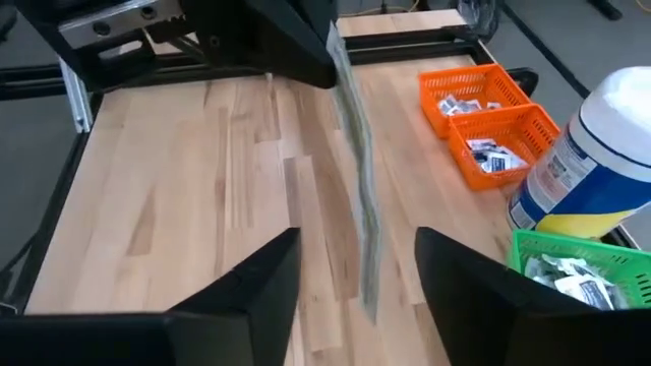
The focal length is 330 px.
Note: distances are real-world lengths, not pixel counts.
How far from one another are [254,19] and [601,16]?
3183 mm

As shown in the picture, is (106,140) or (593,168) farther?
(106,140)

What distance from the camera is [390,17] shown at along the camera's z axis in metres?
0.759

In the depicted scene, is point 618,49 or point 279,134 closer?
point 279,134

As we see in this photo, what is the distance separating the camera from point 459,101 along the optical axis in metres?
0.587

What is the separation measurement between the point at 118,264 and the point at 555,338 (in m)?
0.479

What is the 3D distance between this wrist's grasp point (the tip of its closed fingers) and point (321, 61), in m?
0.063

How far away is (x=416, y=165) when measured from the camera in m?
0.510

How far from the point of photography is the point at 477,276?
0.231ft

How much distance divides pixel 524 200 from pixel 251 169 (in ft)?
1.239

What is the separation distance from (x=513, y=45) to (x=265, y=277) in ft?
8.333

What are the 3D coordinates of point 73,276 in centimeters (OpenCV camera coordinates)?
(-31.9, 11.6, 40.4)

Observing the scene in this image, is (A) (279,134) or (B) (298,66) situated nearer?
(B) (298,66)

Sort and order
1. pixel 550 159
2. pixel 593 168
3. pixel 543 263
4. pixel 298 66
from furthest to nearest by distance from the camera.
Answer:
pixel 543 263
pixel 550 159
pixel 593 168
pixel 298 66

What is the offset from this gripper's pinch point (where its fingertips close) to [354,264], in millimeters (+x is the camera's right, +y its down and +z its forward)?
(19, 85, 306)

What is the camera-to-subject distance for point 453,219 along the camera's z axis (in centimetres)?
45.4

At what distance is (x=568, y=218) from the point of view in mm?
361

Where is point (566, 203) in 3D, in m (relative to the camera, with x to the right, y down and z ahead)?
(0.254, 0.023, 0.353)

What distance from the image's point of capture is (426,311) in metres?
0.382

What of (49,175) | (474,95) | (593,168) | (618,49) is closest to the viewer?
(593,168)

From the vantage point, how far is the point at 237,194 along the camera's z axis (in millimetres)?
477

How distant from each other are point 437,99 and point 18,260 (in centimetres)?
65.3

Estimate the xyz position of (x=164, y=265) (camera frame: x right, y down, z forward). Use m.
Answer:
(-0.210, 0.105, 0.413)

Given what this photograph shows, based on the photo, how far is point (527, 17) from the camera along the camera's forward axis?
2.337 metres

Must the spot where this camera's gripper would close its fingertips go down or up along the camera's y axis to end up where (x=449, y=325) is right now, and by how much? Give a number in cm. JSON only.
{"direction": "down", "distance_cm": 1.8}

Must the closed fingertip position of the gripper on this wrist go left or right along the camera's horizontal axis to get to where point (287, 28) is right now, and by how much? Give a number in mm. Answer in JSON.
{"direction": "left", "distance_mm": 26}

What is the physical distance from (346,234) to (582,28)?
274.6cm
